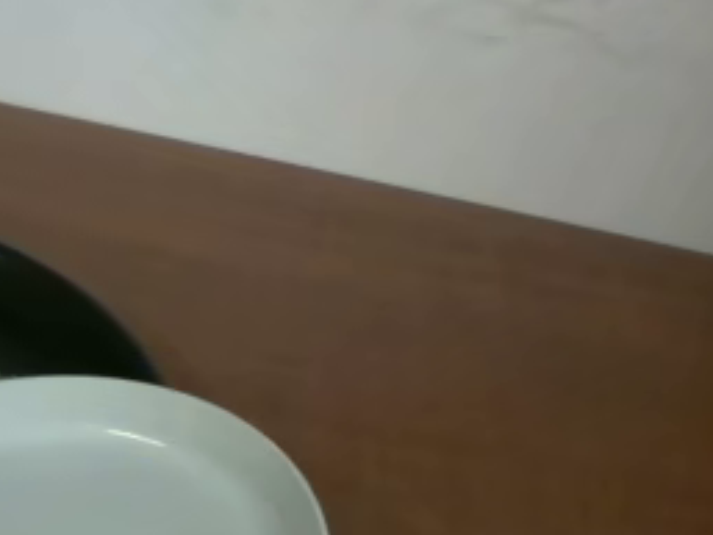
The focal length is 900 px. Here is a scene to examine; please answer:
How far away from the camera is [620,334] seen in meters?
0.523

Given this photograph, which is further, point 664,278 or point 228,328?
point 664,278

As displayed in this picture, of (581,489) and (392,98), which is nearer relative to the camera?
(581,489)

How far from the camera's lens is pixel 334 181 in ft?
2.047

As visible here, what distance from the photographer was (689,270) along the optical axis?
2.050 ft

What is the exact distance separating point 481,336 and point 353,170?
19.9cm

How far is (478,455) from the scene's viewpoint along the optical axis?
1.297 ft

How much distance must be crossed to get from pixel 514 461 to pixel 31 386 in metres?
0.207

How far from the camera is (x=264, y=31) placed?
23.36 inches

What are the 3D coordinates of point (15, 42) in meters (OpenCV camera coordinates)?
(-0.232, -0.153, 0.597)

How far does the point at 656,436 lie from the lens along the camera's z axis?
440 mm

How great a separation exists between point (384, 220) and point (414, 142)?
0.072m

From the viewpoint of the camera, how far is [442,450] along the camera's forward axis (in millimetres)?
394

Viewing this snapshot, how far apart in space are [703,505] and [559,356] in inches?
4.34

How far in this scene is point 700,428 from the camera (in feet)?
1.499

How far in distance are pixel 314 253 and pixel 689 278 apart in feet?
0.854

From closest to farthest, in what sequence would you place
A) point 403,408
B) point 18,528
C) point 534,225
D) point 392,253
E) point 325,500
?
point 18,528, point 325,500, point 403,408, point 392,253, point 534,225

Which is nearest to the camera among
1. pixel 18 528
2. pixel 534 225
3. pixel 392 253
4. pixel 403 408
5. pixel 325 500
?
pixel 18 528

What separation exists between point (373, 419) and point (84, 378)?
0.446ft

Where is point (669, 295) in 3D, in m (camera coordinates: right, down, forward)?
(0.198, 0.018, 0.583)

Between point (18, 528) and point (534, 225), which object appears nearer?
point (18, 528)

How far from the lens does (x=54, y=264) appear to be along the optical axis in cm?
45.0

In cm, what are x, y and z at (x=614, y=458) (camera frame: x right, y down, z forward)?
(11.7, 8.7, 41.7)
